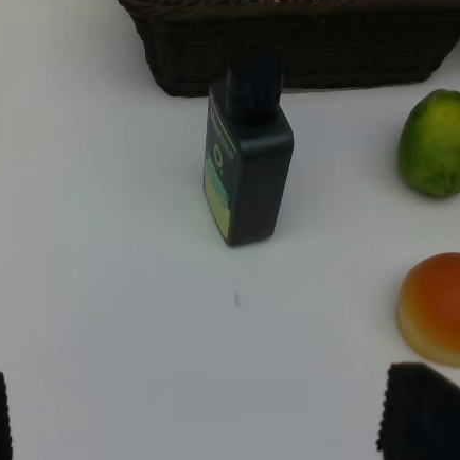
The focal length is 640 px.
<question>Spin the picture half a turn in its own plane. Which side of the peach-like fruit at (454, 308) is the pump bottle at (249, 162) on then, right or left? Format: JSON</question>
<answer>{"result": "right"}</answer>
<question>If the photo were rotated 180 degrees, would the pump bottle at (249, 162) be to the right or left of the green fruit at (443, 142)? Format: JSON</question>
<answer>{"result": "right"}</answer>
